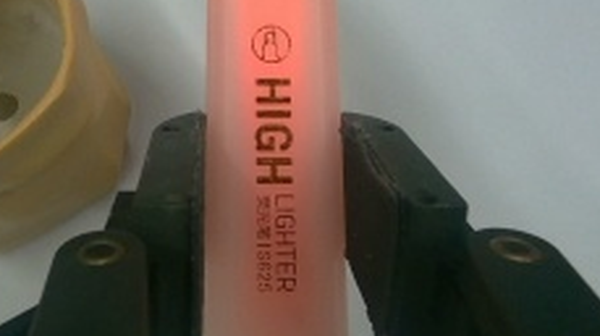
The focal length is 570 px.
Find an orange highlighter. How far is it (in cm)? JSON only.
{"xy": [273, 266], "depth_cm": 8.3}
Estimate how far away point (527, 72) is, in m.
0.192
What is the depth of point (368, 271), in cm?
8.1
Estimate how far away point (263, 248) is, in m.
0.082
